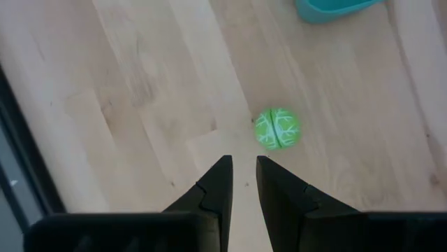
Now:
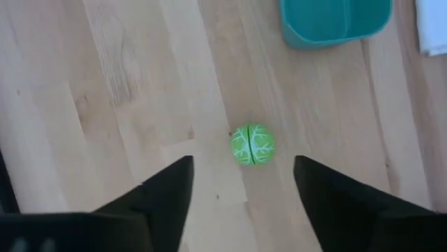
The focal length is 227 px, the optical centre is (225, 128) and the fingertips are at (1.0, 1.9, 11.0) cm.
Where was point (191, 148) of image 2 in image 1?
[215, 138]
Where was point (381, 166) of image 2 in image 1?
[420, 136]
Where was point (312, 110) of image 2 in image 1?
[336, 85]
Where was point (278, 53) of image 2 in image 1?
[292, 30]
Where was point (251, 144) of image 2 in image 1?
[275, 128]
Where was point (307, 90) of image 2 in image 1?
[328, 65]
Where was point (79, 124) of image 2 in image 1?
[107, 127]
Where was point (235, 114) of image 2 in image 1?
[255, 100]
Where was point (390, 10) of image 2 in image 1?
out of view
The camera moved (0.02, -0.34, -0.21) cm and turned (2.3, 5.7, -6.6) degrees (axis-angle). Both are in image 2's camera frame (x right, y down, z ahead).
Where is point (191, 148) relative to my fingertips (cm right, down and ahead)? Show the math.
Match in image 1: (215, 138)
Lens distortion: small
Corrected for the turn = (215, 138) rotated by (-2.3, -5.7, 6.6) degrees = (191, 145)
Shift in y = 145 - 148 = -3 px, too small to triangulate
Depth by eye ≈ 29.0 cm
Right of the camera = (x - centre x) · depth / focal length = (191 - 225) · 29.0 / 227 = -4.3 cm
Down from the camera = (y - centre y) · depth / focal length = (148 - 128) · 29.0 / 227 = 2.6 cm
From the fingertips = (right, down, depth) - fingertips = (-4.3, 2.6, 29.0) - (1.0, 1.9, 11.0) = (-5.3, 0.7, 18.0) cm
Would closing now pinch that exact spot? no
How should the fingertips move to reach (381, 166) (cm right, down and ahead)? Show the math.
Match in image 1: (420, 136)
Lens distortion: small
Corrected for the turn = (420, 136) rotated by (-2.3, -5.7, 6.6) degrees = (382, 164)
Shift in y = 164 - 166 = -2 px, too small to triangulate
Depth by eye ≈ 28.9 cm
Right of the camera ≈ 20.2 cm
Down from the camera ≈ 4.9 cm
From the fingertips = (right, down, depth) - fingertips = (20.2, 4.9, 28.9) - (1.0, 1.9, 11.0) = (19.2, 3.0, 17.9) cm
Would closing now pinch that exact spot? no
